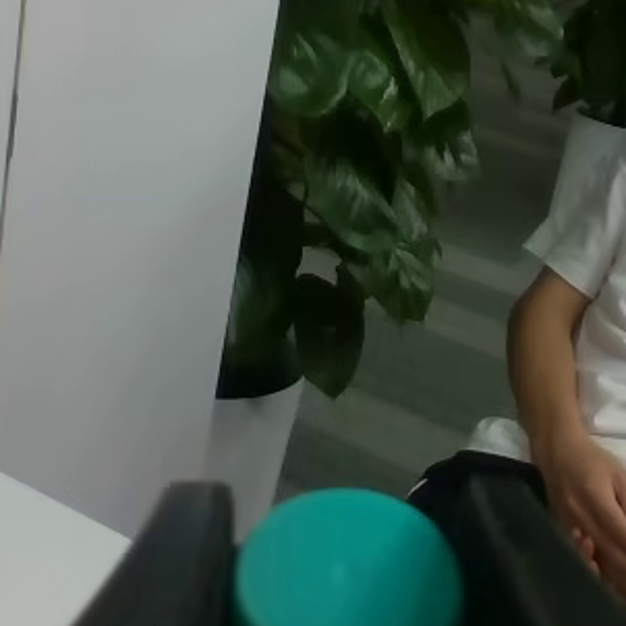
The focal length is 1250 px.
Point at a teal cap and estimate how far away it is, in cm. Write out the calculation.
Location: (347, 577)
Edge pixels: (235, 620), (459, 620)
Size in the image = 459 - 235 = 224 px
Physical size ≈ 1.9 cm
Depth = focal length × physical size / size in the image = 1250 × 1.9 / 224 = 10.6 cm
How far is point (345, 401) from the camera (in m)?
2.278
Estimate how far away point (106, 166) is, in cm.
89.0
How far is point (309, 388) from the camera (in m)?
2.268
